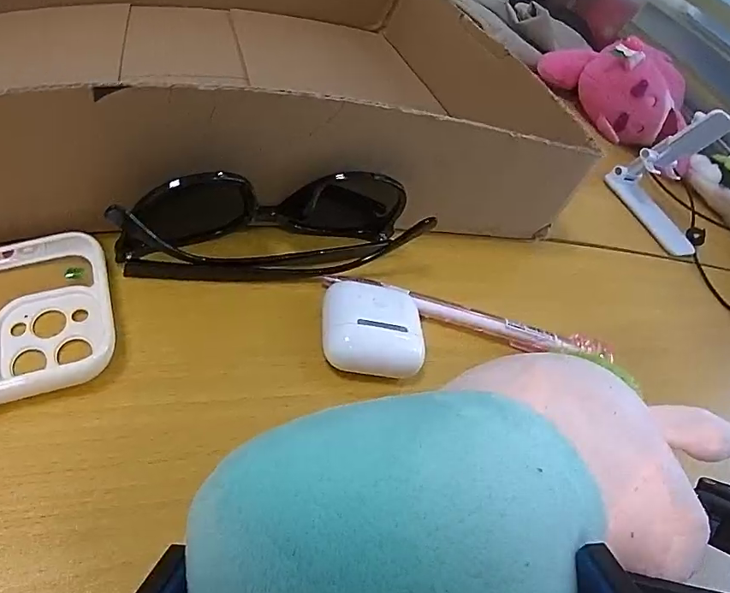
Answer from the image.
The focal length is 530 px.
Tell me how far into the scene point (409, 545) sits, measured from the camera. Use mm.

Roughly 84 millimetres

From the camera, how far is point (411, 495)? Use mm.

Roughly 91 millimetres

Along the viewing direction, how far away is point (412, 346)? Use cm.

Roughly 20.4 centimetres

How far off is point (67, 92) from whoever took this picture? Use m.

Roughly 0.142 metres

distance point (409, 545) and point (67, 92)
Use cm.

Roughly 16.3 centimetres

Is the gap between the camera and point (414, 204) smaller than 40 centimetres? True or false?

True

